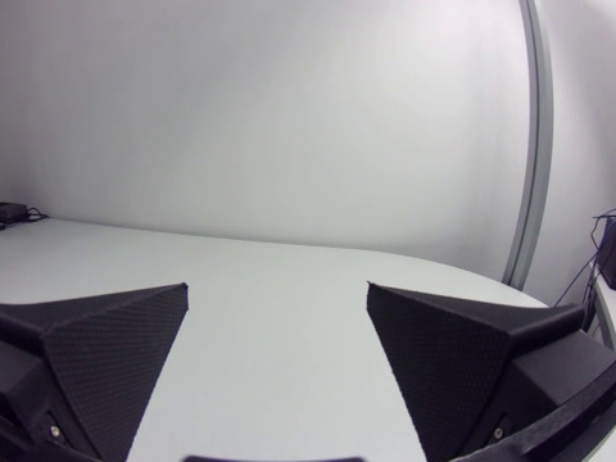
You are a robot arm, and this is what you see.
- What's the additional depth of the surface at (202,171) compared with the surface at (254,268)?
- Depth difference is 5.3 inches.
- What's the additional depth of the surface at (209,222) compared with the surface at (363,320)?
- Depth difference is 13.4 inches.
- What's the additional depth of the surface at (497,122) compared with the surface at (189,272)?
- Depth difference is 5.3 inches.
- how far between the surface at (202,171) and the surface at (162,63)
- 13.6 inches
